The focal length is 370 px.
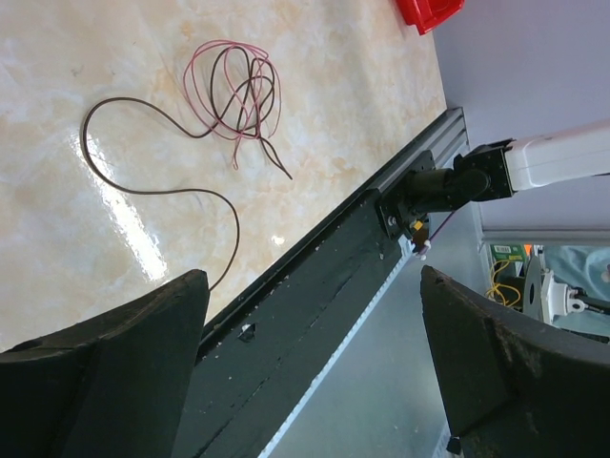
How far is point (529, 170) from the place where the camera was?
426 mm

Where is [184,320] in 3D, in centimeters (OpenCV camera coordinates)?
(-4.1, 3.0, 12.2)

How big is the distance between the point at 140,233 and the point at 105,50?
0.398 ft

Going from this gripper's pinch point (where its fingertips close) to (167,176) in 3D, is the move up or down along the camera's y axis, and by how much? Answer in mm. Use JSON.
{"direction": "up", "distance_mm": 58}

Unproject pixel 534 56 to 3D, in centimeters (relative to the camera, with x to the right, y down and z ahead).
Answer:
(39.3, -30.2, 64.5)

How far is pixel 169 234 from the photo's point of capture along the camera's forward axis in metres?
0.273

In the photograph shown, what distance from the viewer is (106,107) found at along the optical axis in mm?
240

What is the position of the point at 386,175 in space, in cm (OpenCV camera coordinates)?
(10.6, -7.6, 51.8)

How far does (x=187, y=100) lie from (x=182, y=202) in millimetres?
79

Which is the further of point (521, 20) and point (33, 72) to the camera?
point (521, 20)

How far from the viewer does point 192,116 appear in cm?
28.8

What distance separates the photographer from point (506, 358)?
0.264ft

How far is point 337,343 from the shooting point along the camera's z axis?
1.385 ft

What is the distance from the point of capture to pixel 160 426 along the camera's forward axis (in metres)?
0.104

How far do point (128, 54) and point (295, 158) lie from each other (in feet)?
0.576

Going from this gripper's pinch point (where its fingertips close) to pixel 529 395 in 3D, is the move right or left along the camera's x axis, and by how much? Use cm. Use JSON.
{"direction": "right", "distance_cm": 4.2}

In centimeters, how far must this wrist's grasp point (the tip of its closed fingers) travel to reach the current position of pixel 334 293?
27.8

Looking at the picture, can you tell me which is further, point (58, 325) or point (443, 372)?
point (58, 325)

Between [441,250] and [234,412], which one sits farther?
[441,250]

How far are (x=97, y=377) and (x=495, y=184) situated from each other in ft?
1.539

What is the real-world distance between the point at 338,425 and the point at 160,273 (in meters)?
0.285

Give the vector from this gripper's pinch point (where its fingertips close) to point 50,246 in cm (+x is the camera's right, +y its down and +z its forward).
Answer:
(-15.3, -0.9, 6.7)

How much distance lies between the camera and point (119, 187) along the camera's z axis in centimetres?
24.6

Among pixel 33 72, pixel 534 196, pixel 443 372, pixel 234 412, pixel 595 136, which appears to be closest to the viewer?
pixel 443 372

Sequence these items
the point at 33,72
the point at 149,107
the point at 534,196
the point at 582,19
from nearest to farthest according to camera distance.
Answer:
the point at 33,72
the point at 149,107
the point at 582,19
the point at 534,196

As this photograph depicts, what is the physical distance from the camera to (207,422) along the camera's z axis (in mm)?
293

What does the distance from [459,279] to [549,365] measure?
2.376ft
